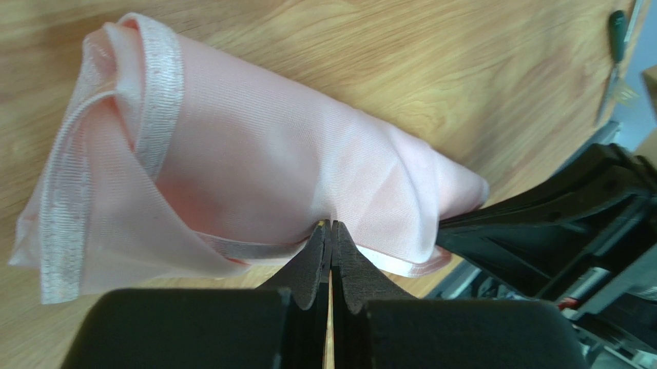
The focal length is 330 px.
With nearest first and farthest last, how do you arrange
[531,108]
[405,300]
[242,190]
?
1. [405,300]
2. [242,190]
3. [531,108]

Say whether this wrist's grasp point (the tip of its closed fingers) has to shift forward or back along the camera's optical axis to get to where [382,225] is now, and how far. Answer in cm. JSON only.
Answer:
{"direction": "forward", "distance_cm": 3.2}

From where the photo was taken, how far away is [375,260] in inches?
7.43

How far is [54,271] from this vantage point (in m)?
0.10

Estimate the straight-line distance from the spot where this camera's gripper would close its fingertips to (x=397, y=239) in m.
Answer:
0.06

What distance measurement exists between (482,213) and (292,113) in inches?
6.57

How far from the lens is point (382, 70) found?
16.7cm

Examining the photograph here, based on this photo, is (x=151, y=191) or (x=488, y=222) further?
(x=488, y=222)

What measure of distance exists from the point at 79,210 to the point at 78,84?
1.41 inches

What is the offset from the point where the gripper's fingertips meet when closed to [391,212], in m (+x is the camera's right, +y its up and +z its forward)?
(0.032, 0.005, 0.033)

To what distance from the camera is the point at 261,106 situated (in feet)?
0.39

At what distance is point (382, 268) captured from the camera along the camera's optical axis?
0.20 m

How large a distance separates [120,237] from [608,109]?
58.7 cm

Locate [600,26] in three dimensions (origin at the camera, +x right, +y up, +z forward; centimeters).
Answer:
(26.4, 16.0, 32.6)

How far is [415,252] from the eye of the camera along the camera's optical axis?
20.4 centimetres

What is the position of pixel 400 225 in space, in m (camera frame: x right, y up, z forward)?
(0.038, -0.022, 0.189)

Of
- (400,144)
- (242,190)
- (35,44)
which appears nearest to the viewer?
(35,44)

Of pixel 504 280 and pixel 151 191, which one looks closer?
pixel 151 191

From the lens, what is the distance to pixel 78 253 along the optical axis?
0.323 ft

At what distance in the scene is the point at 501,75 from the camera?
243mm

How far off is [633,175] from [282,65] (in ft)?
0.63

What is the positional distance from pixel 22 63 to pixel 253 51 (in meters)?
0.07

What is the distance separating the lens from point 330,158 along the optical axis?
146 millimetres

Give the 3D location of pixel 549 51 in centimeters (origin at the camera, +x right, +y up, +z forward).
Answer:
(18.3, 11.5, 27.8)

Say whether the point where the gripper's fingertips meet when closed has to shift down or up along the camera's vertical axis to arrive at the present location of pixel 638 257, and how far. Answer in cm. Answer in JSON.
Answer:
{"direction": "down", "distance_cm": 1.9}

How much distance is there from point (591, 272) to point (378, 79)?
0.547 feet
